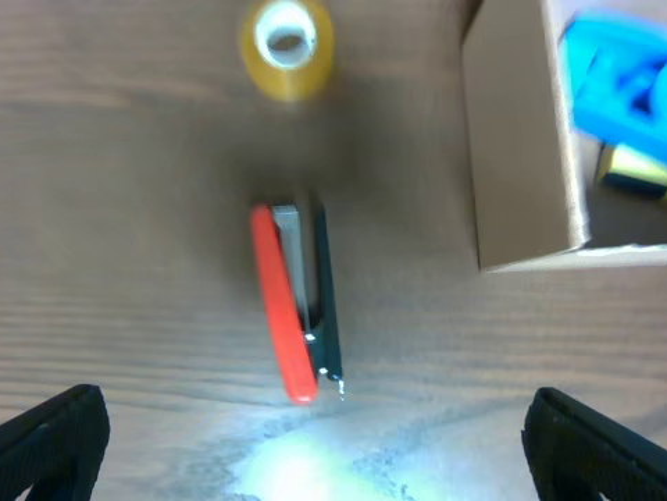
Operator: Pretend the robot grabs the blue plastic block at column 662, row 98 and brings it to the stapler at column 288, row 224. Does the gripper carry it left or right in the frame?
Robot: left
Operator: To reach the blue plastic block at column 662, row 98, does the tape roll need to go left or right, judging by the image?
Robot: right
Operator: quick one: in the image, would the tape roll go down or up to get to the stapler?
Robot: down
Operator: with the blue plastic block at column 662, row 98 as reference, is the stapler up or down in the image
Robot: down
